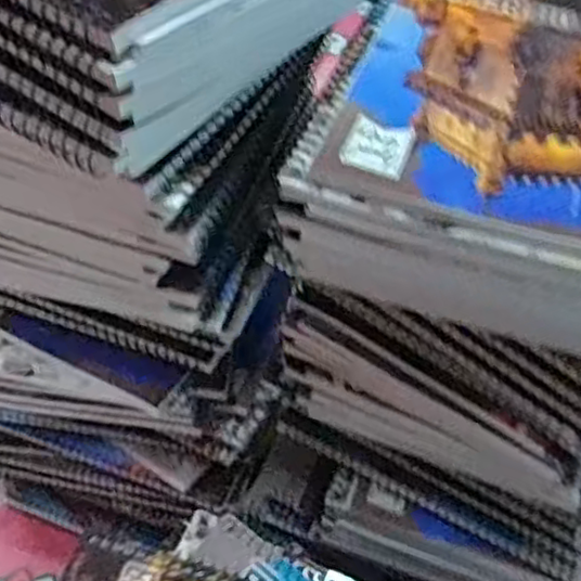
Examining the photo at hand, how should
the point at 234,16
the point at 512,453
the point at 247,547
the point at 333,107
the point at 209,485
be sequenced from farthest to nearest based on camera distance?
the point at 209,485 → the point at 247,547 → the point at 512,453 → the point at 333,107 → the point at 234,16

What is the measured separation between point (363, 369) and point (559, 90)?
0.517 feet

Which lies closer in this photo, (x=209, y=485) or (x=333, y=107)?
(x=333, y=107)

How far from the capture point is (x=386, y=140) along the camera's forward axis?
0.926ft

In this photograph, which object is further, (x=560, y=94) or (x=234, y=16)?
(x=560, y=94)

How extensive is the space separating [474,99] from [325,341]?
5.50 inches

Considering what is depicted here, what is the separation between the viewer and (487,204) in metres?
0.263

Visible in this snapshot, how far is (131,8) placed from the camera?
0.771 ft

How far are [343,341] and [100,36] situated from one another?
0.644 feet

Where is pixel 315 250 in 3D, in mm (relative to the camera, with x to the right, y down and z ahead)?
(10, -15, 288)

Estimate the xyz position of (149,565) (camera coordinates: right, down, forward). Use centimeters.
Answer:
(-7.1, 13.8, 36.2)

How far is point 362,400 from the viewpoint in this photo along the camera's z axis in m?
0.381

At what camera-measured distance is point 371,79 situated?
31.0cm

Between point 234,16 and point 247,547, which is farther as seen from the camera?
point 247,547

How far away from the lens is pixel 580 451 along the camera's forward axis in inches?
12.77

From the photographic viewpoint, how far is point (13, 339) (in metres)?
0.435

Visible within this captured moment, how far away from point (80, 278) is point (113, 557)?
14.1 centimetres

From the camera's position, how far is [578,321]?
273 mm

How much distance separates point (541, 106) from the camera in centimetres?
30.6

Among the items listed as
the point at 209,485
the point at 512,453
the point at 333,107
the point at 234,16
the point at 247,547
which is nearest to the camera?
the point at 234,16

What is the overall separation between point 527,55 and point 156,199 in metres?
0.179

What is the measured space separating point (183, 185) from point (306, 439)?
0.683 feet

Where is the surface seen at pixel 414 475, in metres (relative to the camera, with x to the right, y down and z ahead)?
(0.073, 0.109, 0.424)
